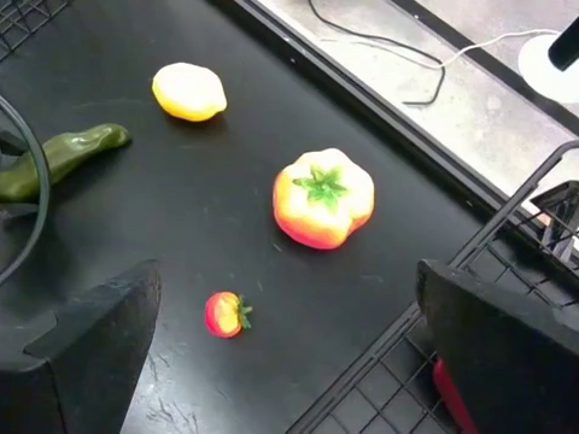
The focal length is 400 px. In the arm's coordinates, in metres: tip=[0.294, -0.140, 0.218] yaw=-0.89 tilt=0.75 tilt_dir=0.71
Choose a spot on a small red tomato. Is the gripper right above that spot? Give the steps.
Small red tomato: pixel (227, 311)
Going straight down, the gripper lands at: (282, 345)
Gap right in the picture ≈ -0.041 m
Gap up in the picture ≈ 0.023 m
Picture right, in the arm's axes = (cos(yaw), sin(yaw)) = (cos(-0.89), sin(-0.89)) = (0.629, -0.777)
Picture up, in the arm's axes = (-sin(yaw), cos(yaw)) = (0.777, 0.629)
Move = gap right * picture right + gap up * picture up = -0.041 * (0.629, -0.777) + 0.023 * (0.777, 0.629) = (-0.008, 0.046) m
New position = tip + move = (0.294, -0.140) + (-0.008, 0.046) = (0.286, -0.094) m
Length of the move = sqrt((-0.008)^2 + 0.046^2) = 0.047 m
Lined up (within 0.02 m)? 0.047 >= 0.02, so no
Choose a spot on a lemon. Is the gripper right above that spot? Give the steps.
Lemon: pixel (188, 92)
Going straight down, the gripper lands at: (282, 345)
Gap right in the picture ≈ -0.080 m
Gap up in the picture ≈ 0.213 m
Picture right, in the arm's axes = (cos(yaw), sin(yaw)) = (cos(-0.89), sin(-0.89)) = (0.629, -0.777)
Picture up, in the arm's axes = (-sin(yaw), cos(yaw)) = (0.777, 0.629)
Move = gap right * picture right + gap up * picture up = -0.080 * (0.629, -0.777) + 0.213 * (0.777, 0.629) = (0.115, 0.196) m
New position = tip + move = (0.294, -0.140) + (0.115, 0.196) = (0.409, 0.056) m
Length of the move = sqrt(0.115^2 + 0.196^2) = 0.227 m
Lined up (within 0.02 m)? 0.227 >= 0.02, so no
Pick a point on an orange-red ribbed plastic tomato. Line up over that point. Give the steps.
Orange-red ribbed plastic tomato: pixel (323, 186)
Going straight down, the gripper lands at: (282, 345)
Gap right in the picture ≈ 0.032 m
Gap up in the picture ≈ 0.111 m
Picture right, in the arm's axes = (cos(yaw), sin(yaw)) = (cos(-0.89), sin(-0.89)) = (0.629, -0.777)
Picture up, in the arm's axes = (-sin(yaw), cos(yaw)) = (0.777, 0.629)
Move = gap right * picture right + gap up * picture up = 0.032 * (0.629, -0.777) + 0.111 * (0.777, 0.629) = (0.106, 0.045) m
New position = tip + move = (0.294, -0.140) + (0.106, 0.045) = (0.400, -0.095) m
Length of the move = sqrt(0.106^2 + 0.045^2) = 0.115 m
Lined up to begin with (within 0.02 m)? 0.115 >= 0.02, so no
